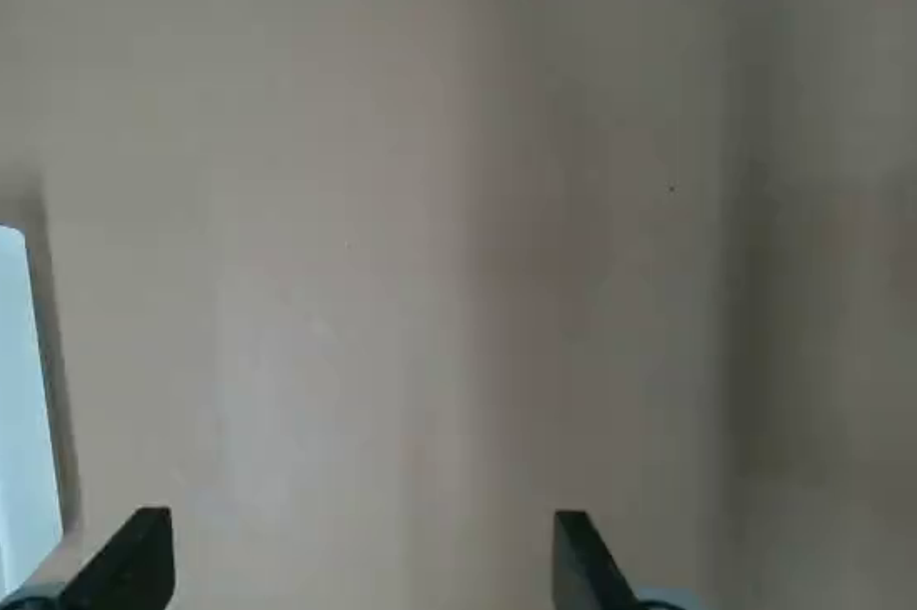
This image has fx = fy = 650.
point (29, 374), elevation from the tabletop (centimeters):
2
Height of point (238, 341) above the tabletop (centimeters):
0
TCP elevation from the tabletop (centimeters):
45
